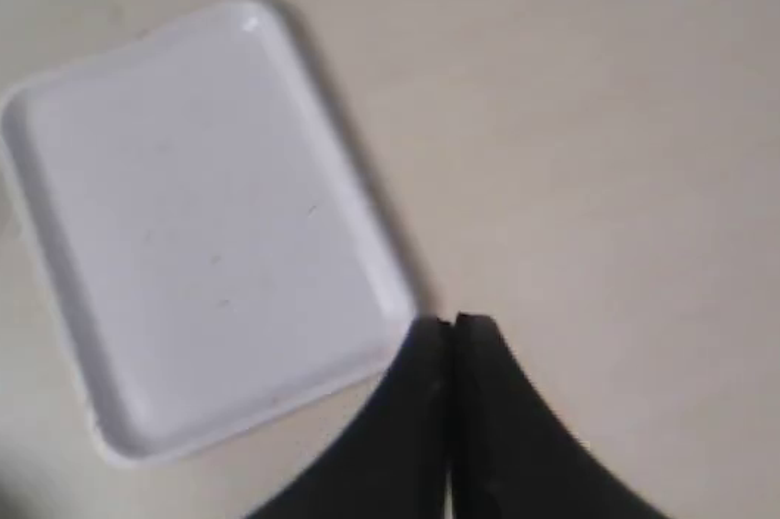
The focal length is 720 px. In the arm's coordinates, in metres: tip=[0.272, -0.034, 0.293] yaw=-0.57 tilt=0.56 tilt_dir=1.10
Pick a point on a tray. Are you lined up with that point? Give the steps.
Tray: at (227, 283)
Spot straight below the gripper: (477, 336)
Offset right in the image ≈ -0.150 m
Offset up in the image ≈ 0.029 m
Image right, in the arm's axes = (cos(yaw), sin(yaw)) = (cos(-0.57), sin(-0.57)) = (0.842, -0.540)
Image up, in the arm's axes = (-sin(yaw), cos(yaw)) = (0.540, 0.842)
Move = offset right × image right + offset up × image up = -0.150 × (0.842, -0.540) + 0.029 × (0.540, 0.842) = (-0.111, 0.105) m
New position = tip + move = (0.272, -0.034) + (-0.111, 0.105) = (0.161, 0.071) m
Length of the move = √((-0.111)² + 0.105²) = 0.153 m
Lined up (within 0.02 m)? 0.153 ≥ 0.02, so no
